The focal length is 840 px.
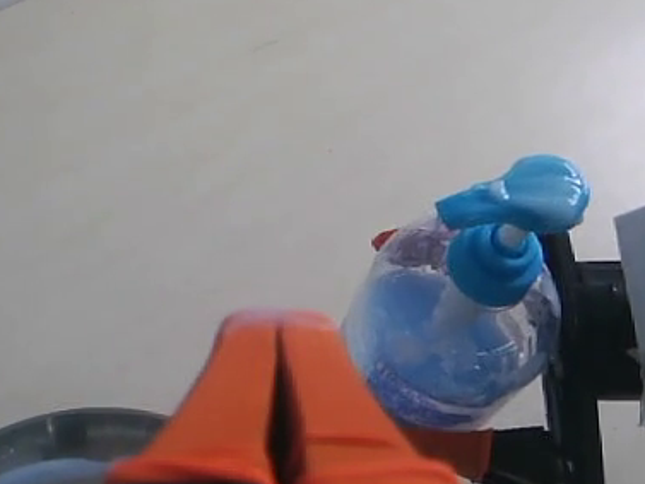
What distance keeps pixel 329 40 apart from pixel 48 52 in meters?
0.222

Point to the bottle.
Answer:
[450,339]

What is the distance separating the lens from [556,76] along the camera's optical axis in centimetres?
70.2

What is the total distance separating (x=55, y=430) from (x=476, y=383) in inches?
10.26

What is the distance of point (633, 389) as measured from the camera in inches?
13.30

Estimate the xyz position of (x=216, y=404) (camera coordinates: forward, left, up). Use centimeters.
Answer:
(9.4, 1.2, -1.8)

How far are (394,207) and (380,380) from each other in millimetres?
281

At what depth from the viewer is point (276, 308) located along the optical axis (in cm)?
54.8

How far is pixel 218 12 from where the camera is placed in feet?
2.203

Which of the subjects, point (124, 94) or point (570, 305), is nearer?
point (570, 305)

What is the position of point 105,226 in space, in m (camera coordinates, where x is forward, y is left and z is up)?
(0.555, 0.144, 0.010)

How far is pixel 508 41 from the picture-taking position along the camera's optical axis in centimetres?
71.2

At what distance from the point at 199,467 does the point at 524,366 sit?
25.3 cm

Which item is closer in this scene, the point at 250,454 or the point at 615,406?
the point at 250,454

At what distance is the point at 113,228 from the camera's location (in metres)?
0.555

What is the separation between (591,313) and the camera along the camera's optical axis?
336mm

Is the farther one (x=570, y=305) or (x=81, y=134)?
(x=81, y=134)

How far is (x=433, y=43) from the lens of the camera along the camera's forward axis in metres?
0.697
